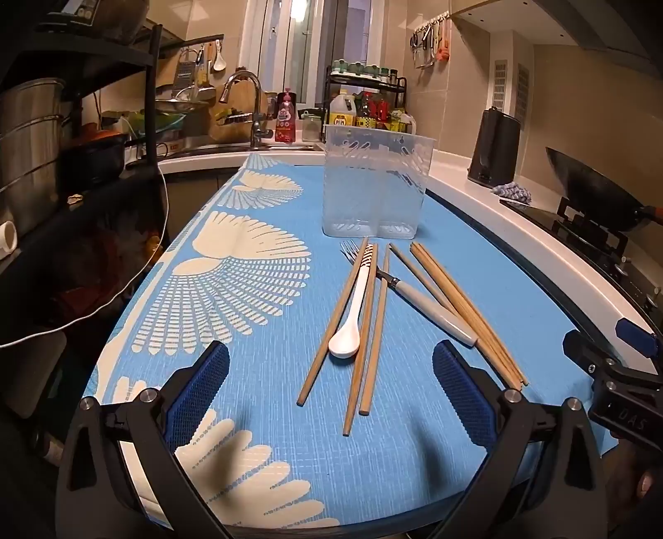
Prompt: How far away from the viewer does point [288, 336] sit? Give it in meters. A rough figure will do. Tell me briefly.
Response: Point [288, 336] sits 0.19 meters from the camera.

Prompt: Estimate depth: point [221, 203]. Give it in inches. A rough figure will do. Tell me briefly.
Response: Point [221, 203] has a depth from the camera of 16 inches.

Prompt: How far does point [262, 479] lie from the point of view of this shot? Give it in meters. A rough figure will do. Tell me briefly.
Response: The camera sees point [262, 479] at a depth of 0.10 meters.

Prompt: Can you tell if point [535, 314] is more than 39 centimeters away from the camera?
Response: No

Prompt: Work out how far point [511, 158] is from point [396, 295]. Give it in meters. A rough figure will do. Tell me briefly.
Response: Point [396, 295] lies at a distance from point [511, 158] of about 0.67 meters.

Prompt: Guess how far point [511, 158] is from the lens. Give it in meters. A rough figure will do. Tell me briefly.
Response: The distance from the camera to point [511, 158] is 0.56 meters.

